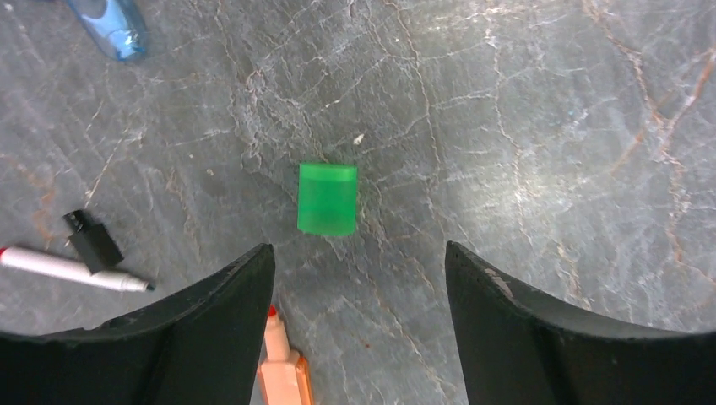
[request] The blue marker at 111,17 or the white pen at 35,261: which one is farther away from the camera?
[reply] the white pen
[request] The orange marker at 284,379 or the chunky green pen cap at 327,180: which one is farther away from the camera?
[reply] the orange marker
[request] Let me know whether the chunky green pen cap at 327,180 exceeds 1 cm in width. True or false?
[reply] true
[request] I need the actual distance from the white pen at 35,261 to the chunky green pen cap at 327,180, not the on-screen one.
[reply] about 6.6 in
